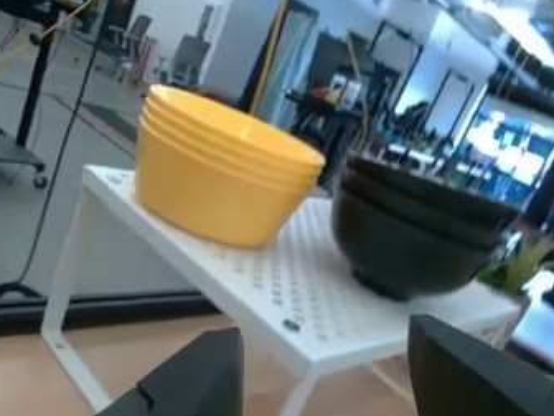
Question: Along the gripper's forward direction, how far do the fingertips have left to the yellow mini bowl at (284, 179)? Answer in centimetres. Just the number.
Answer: 21.1

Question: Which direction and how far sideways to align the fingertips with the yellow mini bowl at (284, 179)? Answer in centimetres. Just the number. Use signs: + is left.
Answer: 0.3

